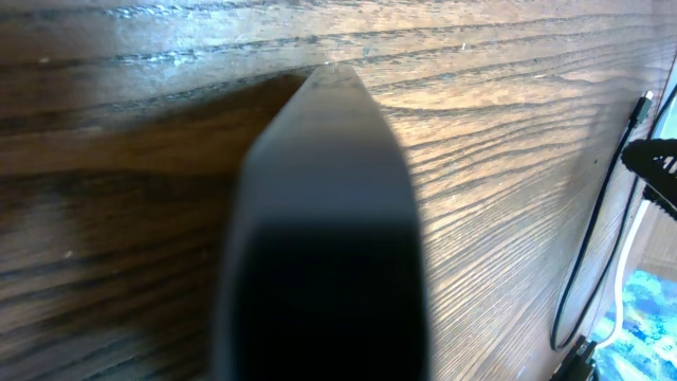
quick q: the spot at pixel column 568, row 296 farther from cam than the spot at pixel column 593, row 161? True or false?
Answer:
True
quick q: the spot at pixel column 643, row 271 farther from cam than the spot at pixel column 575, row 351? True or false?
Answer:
True
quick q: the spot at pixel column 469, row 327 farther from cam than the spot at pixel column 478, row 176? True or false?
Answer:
True
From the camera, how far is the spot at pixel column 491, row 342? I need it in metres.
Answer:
0.225
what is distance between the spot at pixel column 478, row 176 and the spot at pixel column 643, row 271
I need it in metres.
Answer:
0.880
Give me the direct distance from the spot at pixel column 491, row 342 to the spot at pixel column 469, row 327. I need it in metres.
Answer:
0.051
